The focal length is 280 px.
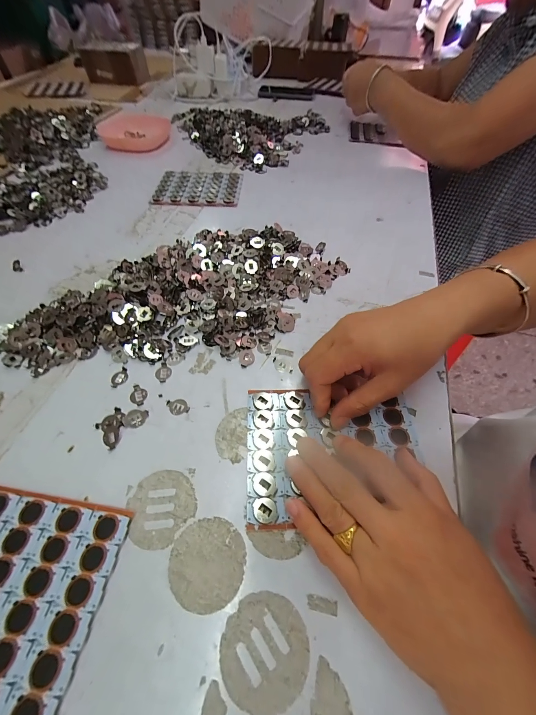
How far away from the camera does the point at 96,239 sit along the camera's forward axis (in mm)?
419

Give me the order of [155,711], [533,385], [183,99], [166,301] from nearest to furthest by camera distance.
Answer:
[155,711] → [166,301] → [183,99] → [533,385]

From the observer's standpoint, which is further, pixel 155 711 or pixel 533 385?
pixel 533 385

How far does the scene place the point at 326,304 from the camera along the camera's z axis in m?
0.349

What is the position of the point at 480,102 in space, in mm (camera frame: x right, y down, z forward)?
(346, -413, 457)

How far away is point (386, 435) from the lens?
25.1 centimetres

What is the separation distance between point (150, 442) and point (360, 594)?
0.192 metres

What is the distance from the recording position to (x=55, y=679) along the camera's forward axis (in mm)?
165

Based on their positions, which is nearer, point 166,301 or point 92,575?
point 92,575

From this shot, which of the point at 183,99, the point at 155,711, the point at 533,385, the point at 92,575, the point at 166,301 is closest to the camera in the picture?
the point at 155,711

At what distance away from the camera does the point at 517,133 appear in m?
0.469

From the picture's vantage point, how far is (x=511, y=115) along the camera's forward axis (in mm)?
453

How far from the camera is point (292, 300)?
0.348 m

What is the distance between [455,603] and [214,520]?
6.13 inches

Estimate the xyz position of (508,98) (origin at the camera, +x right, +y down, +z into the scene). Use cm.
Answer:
(37.7, -40.7, 44.2)

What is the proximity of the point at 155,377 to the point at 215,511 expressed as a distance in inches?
5.55

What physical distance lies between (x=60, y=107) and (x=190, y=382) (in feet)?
2.991

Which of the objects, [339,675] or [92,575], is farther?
[92,575]

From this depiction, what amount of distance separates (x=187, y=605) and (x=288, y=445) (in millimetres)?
128

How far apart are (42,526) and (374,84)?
85.3cm

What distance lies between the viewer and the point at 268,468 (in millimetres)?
232

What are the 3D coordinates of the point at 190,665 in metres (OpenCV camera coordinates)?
(-0.048, 0.189, 0.172)

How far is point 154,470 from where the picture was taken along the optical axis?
236mm
